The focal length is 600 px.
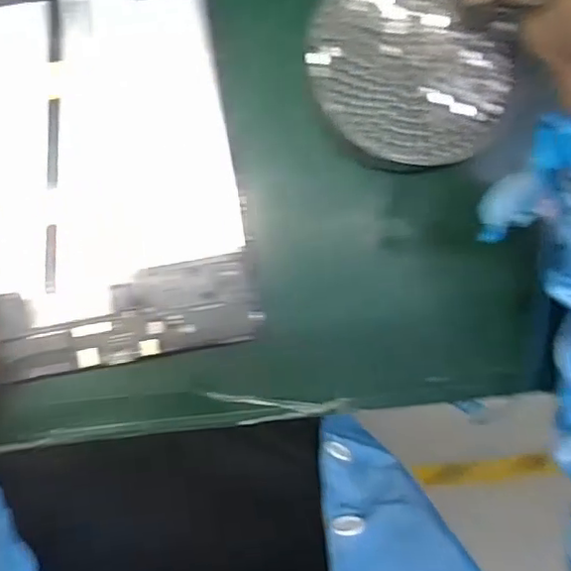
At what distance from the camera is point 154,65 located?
0.994ft

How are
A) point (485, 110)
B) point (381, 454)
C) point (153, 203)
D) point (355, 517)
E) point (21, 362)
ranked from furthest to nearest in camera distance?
1. point (381, 454)
2. point (355, 517)
3. point (485, 110)
4. point (153, 203)
5. point (21, 362)

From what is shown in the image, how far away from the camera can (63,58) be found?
28.6 cm

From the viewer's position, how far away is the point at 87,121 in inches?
11.54

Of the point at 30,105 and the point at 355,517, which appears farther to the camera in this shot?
the point at 355,517

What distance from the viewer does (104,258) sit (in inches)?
11.57

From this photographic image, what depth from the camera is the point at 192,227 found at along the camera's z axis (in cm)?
30.6

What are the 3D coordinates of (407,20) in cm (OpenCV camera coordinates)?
(6.1, -14.1, 34.7)

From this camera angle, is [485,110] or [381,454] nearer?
[485,110]

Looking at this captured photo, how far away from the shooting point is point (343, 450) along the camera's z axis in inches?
19.79

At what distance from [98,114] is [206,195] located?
0.068 m

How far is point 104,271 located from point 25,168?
0.064 m

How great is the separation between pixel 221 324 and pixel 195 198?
2.60 inches

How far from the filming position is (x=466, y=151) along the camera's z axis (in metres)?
0.350

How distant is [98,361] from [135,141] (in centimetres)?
11.4

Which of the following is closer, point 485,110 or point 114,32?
point 114,32

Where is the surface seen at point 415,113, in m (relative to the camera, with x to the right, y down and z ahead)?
(0.066, -0.092, 0.347)

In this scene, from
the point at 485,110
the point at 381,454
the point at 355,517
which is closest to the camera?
the point at 485,110

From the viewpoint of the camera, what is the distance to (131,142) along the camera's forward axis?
301 millimetres

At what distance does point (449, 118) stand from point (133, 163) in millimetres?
172

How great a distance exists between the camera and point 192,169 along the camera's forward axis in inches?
12.11

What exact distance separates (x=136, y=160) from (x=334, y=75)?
11.6 cm

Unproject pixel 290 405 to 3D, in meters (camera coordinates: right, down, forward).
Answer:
(0.000, 0.069, 0.345)
